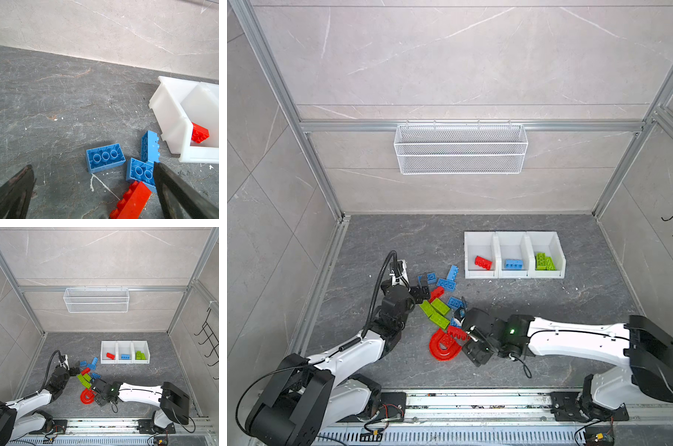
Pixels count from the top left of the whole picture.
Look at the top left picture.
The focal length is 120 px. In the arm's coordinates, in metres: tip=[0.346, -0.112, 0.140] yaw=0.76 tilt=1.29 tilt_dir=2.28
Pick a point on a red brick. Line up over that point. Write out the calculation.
Red brick: pixel (132, 202)
Spot straight below the gripper: (79, 207)
Error right in the image ≈ 0.070 m
Error up in the image ≈ 0.001 m
Image right, in the arm's axes = (cos(yaw), sin(yaw)) = (cos(0.76), sin(0.76)) = (0.725, 0.689)
Image up, in the arm's axes = (-sin(yaw), cos(yaw)) = (-0.689, 0.725)
Move = error right × image right + error up × image up = 0.070 × (0.725, 0.689) + 0.001 × (-0.689, 0.725) = (0.050, 0.049) m
Target = tip + move = (0.346, -0.112) + (0.050, 0.049) = (0.396, -0.063) m
Length of the move = √(0.050² + 0.049²) = 0.070 m
Already lined up (within 0.02 m)? 0.070 ≥ 0.02, so no
